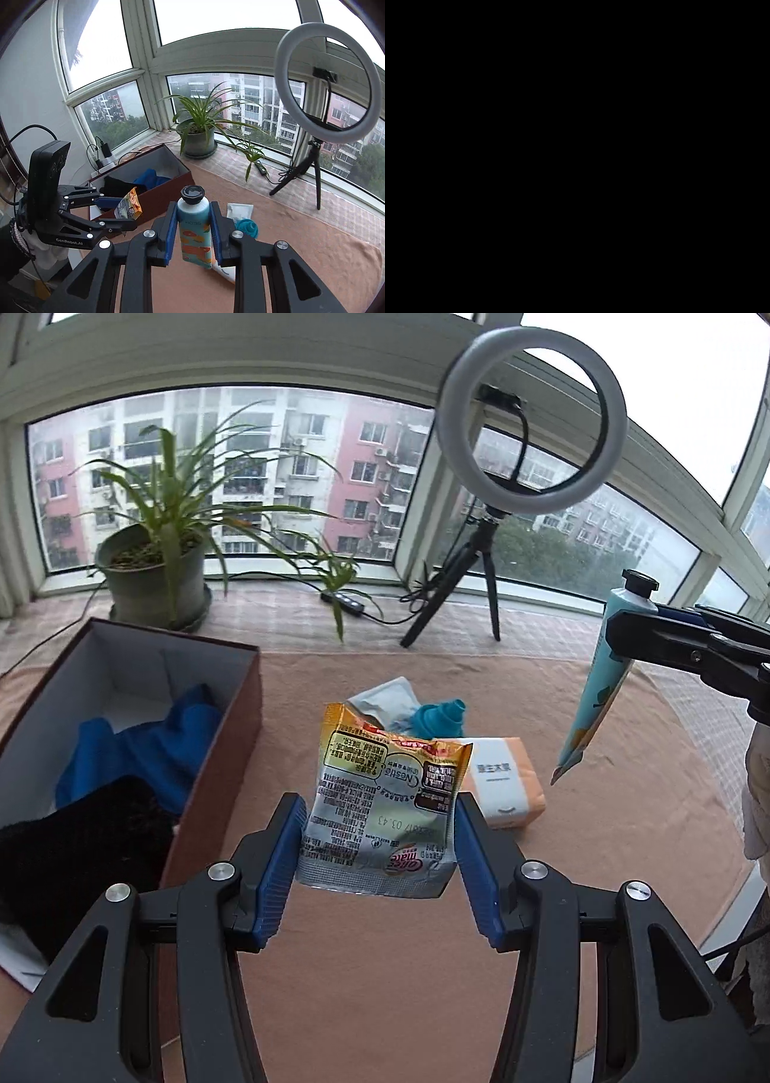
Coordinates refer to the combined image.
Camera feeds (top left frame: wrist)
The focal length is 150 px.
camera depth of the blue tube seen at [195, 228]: 114 mm.
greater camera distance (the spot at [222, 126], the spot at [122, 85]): The spot at [122, 85].
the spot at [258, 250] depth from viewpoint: 62 mm.
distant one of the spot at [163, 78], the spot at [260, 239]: The spot at [163, 78].
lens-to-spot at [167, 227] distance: 86 mm.
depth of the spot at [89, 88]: 451 mm.
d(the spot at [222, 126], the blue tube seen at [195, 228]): 424 mm.
